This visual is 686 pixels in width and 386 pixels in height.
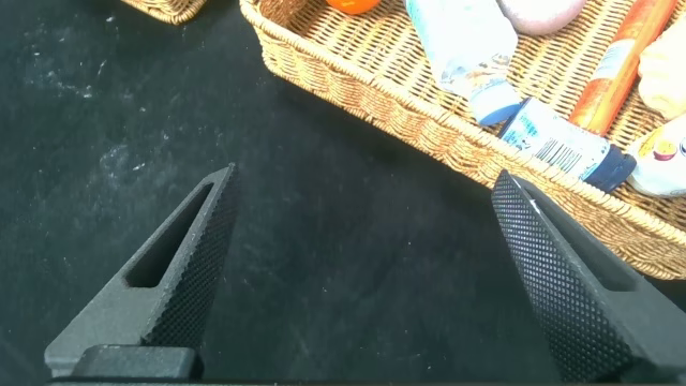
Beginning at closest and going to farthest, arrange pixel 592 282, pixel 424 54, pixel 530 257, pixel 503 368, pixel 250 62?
1. pixel 592 282
2. pixel 530 257
3. pixel 503 368
4. pixel 424 54
5. pixel 250 62

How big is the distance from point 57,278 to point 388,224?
283mm

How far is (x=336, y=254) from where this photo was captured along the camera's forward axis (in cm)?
28.0

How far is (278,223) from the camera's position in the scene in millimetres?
291

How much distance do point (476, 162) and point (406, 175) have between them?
0.057 m

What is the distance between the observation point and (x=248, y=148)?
0.312 metres

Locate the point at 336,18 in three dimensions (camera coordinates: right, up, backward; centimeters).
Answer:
(-0.4, 17.2, -33.7)

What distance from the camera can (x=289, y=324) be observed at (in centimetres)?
26.9

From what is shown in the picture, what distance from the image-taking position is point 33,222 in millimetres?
307

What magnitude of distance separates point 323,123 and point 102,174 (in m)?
0.207

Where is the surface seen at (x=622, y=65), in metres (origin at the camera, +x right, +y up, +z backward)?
(0.221, 0.102, -0.271)

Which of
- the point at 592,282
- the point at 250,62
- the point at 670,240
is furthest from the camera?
the point at 250,62

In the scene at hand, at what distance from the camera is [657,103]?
261 millimetres

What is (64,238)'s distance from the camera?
30.1cm

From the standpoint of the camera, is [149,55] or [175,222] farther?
[149,55]

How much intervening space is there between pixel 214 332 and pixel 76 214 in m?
0.167

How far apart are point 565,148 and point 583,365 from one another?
0.651 ft

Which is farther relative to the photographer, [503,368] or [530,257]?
[503,368]

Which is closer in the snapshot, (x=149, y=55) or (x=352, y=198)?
(x=352, y=198)

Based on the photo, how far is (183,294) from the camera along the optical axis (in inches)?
3.22

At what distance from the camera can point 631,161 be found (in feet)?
0.750

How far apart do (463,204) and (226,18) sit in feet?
0.967

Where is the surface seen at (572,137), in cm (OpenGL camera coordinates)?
(15.8, 4.0, -23.5)
